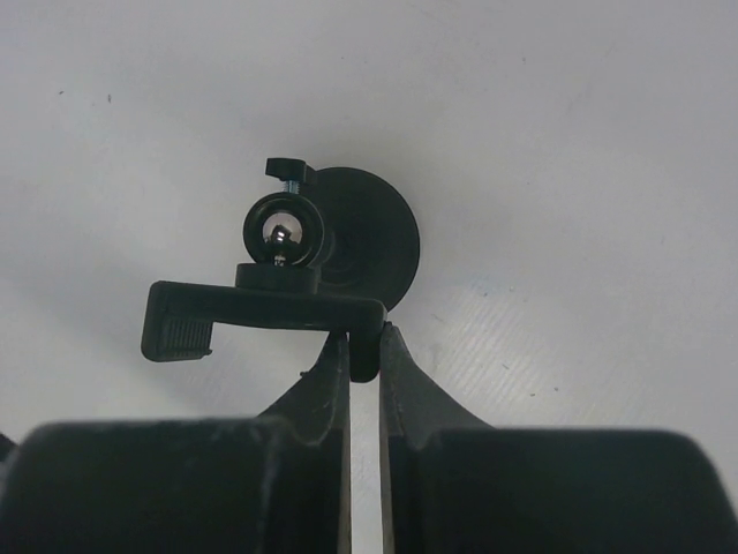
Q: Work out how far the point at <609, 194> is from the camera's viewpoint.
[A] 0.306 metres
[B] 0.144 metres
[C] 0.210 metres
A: A
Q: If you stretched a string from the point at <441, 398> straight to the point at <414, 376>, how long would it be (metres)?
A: 0.012 metres
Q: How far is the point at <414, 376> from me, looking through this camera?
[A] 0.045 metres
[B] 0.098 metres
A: B
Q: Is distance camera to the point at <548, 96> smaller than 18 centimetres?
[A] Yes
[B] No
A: B
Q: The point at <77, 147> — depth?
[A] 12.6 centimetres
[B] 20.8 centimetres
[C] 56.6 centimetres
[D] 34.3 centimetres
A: D
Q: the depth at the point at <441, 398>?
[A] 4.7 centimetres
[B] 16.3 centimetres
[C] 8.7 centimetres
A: C
